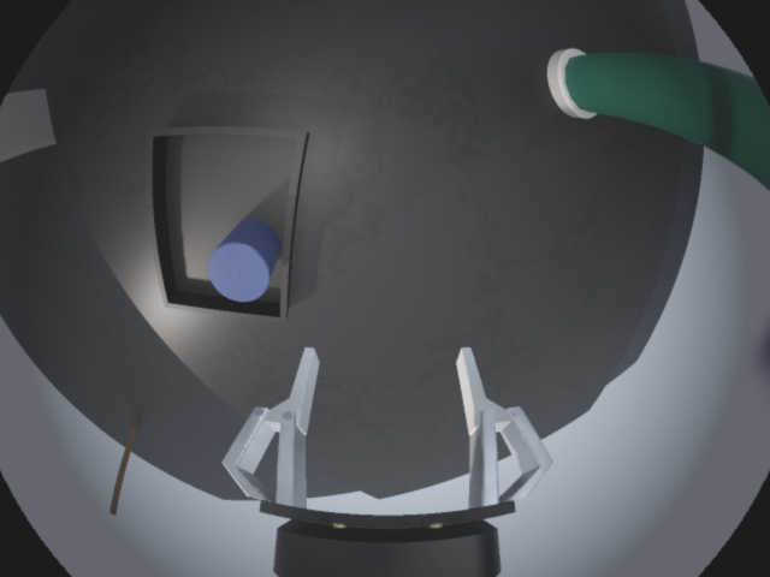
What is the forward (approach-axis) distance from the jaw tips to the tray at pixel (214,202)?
~12.8 cm
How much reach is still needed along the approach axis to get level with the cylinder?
~7.3 cm
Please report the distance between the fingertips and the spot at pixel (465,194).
~19.8 cm
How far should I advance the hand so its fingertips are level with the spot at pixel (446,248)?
~16.6 cm
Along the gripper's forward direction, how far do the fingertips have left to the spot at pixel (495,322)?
~16.8 cm
